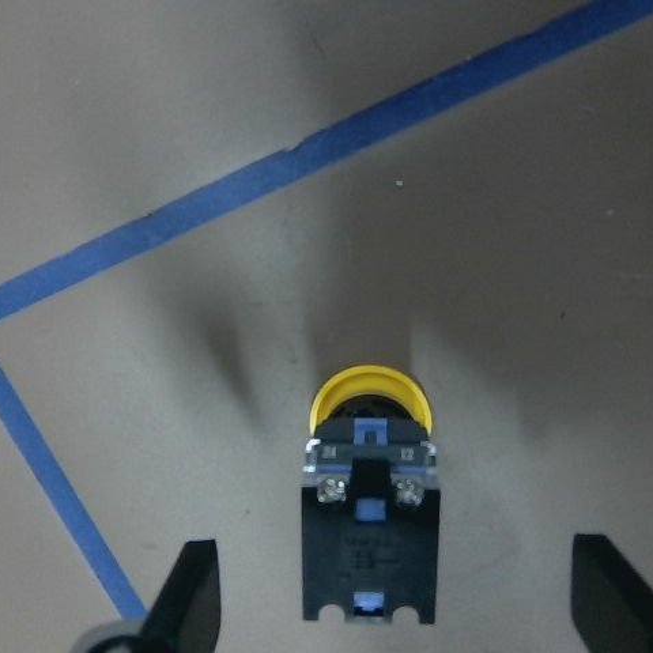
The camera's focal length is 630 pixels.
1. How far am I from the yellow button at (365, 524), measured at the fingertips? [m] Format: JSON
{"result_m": 0.018}
